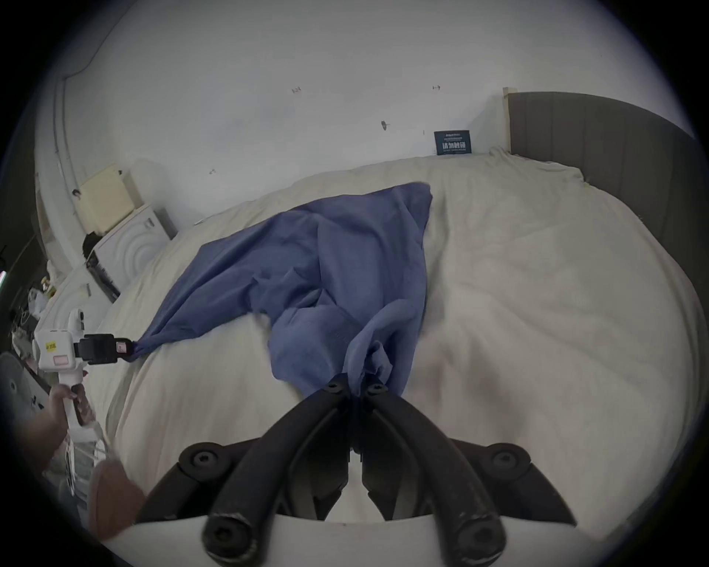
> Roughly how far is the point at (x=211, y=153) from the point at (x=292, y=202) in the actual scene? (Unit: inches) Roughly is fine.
32
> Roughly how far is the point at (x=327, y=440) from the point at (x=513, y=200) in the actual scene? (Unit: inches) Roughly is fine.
18
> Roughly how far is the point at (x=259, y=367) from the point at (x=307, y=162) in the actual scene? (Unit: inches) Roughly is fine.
39
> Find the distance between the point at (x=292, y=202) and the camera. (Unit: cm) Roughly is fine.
63
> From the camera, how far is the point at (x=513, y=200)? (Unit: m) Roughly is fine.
0.31
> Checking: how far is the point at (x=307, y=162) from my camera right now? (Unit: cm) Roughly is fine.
90
